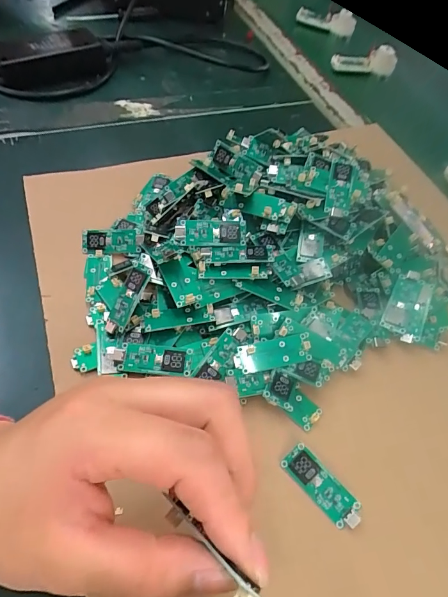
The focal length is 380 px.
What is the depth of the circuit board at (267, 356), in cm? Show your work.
Opposite edges: (234, 362), (311, 346)
Physical size ~ 5.3 cm
Size in pixels = sqrt((311 - 234)**2 + (362 - 346)**2) = 79 px
Depth = focal length * physical size / size in pixels = 380 * 5.3 / 79 = 25.5 cm
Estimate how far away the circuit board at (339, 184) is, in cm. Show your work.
Opposite edges: (344, 160), (336, 216)
Physical size ~ 4.4 cm
Size in pixels = sqrt((344 - 336)**2 + (216 - 160)**2) = 57 px
Depth = focal length * physical size / size in pixels = 380 * 4.4 / 57 = 29.3 cm
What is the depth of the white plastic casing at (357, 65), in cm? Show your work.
Opposite edges: (330, 61), (397, 61)
Physical size ~ 9.8 cm
Size in pixels = 397 - 330 = 67 px
Depth = focal length * physical size / size in pixels = 380 * 9.8 / 67 = 55.6 cm
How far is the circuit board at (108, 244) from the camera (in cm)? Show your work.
Opposite edges: (82, 243), (140, 245)
Physical size ~ 4.7 cm
Size in pixels = sqrt((140 - 82)**2 + (245 - 243)**2) = 58 px
Depth = focal length * physical size / size in pixels = 380 * 4.7 / 58 = 30.8 cm
